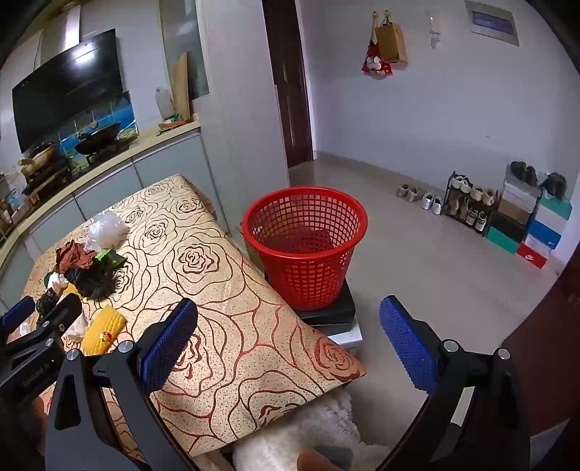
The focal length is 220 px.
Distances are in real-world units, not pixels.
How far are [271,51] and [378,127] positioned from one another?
1210 mm

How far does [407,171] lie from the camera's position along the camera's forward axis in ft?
5.512

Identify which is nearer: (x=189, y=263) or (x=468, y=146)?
(x=189, y=263)

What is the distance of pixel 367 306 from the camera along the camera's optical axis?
3.068ft

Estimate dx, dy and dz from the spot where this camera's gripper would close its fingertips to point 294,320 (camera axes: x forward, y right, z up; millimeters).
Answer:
(86, 5, -47)

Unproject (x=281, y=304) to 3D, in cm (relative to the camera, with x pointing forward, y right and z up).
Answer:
(23.3, -0.7, -7.2)

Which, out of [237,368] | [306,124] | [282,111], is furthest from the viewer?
[306,124]

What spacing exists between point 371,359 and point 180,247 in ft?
2.565

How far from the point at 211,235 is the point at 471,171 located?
178.5 centimetres

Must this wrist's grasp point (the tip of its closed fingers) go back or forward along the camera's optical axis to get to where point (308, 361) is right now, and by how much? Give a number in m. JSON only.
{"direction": "forward", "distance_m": 0.063}

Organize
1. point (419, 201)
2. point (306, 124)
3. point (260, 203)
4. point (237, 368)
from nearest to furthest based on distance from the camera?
point (237, 368), point (260, 203), point (419, 201), point (306, 124)

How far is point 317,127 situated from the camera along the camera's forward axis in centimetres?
221.1

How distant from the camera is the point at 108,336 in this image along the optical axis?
189 millimetres

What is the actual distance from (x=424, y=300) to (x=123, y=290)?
3.685 feet

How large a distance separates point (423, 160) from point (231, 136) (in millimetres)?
1506

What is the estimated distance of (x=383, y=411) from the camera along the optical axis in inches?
21.59

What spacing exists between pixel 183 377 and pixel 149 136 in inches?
51.60

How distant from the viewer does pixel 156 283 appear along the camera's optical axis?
271 mm

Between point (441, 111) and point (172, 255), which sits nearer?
point (172, 255)

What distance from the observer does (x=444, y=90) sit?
40.24 inches

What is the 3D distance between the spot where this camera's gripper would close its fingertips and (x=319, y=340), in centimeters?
10.9

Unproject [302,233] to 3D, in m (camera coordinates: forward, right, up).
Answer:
(0.491, 0.032, 0.011)

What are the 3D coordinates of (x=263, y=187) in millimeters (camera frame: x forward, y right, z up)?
(1120, -125, 258)

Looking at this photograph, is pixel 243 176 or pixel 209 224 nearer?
pixel 209 224

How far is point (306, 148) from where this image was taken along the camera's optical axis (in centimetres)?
232.6

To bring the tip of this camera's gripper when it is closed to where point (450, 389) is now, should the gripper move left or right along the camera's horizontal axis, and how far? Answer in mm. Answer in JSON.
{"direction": "right", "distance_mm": 48}

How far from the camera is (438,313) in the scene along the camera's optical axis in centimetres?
81.9
